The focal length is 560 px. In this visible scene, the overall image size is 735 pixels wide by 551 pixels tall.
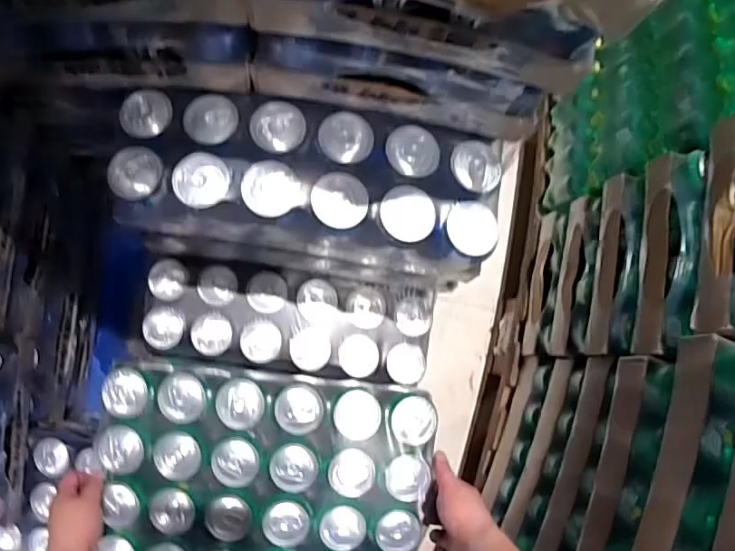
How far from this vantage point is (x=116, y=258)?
3.002 ft

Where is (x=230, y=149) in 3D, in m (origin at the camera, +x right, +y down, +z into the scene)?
(-0.129, -0.128, 0.533)

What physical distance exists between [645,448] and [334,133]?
0.472 metres

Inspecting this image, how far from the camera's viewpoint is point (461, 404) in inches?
45.49

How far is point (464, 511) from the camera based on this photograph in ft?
1.758

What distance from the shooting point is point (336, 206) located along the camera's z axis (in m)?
0.529

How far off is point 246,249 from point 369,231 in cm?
22.6

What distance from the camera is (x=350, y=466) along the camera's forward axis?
615 mm

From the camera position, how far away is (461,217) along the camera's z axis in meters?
0.550

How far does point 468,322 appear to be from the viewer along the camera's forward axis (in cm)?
119.0

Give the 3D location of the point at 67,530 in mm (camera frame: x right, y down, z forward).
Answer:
(-295, 248, 455)

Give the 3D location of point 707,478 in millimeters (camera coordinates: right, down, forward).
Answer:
(336, 165, 440)

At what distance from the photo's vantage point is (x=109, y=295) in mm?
913

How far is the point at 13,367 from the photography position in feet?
1.955
